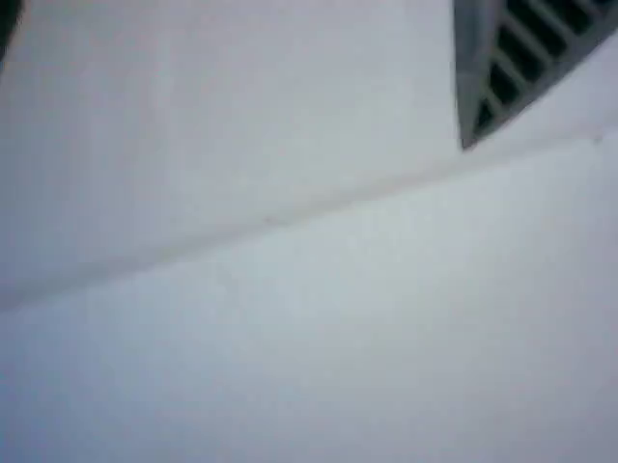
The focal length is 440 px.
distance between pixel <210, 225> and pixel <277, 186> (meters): 0.03
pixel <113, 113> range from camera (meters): 0.17
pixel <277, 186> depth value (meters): 0.18
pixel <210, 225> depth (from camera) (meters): 0.19
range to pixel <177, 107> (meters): 0.17
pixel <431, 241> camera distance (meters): 0.20
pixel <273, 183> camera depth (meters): 0.18
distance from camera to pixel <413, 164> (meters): 0.19
